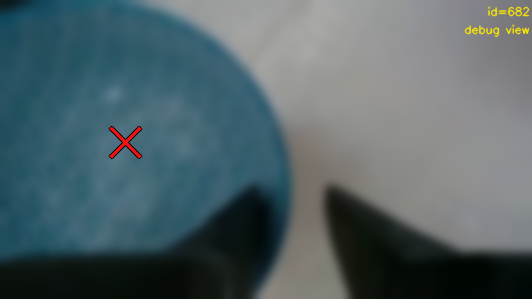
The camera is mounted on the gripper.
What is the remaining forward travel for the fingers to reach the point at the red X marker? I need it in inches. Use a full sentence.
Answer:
The forward distance from the fingertips along the approach axis to the point at the red X marker is 0.7 in.
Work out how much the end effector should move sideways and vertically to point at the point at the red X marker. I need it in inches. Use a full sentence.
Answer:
Pointing the fingers straight at the point at the red X marker calls for a shift of 2.9 in to the left and 0.7 in up.
